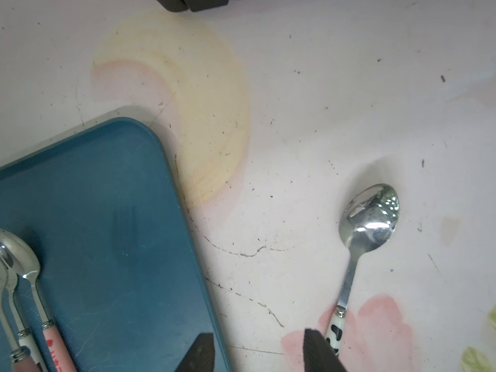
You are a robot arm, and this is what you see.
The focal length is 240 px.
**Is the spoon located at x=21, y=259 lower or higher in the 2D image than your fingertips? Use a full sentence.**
The spoon located at x=21, y=259 is higher in the 2D image.

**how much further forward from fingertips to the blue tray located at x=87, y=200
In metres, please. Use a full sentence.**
Along the gripper's pointing direction, the blue tray located at x=87, y=200 lies ahead of the fingertips by 0.134 metres.

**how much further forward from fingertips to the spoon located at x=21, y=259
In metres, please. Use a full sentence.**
Along the gripper's pointing direction, the spoon located at x=21, y=259 lies ahead of the fingertips by 0.120 metres.

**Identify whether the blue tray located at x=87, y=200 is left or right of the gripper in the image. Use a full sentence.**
Relative to my fingers, the blue tray located at x=87, y=200 is on my left.

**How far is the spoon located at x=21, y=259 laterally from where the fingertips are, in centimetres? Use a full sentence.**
To line the gripper up with the spoon located at x=21, y=259, it needs to move 22.7 centimetres to the left.

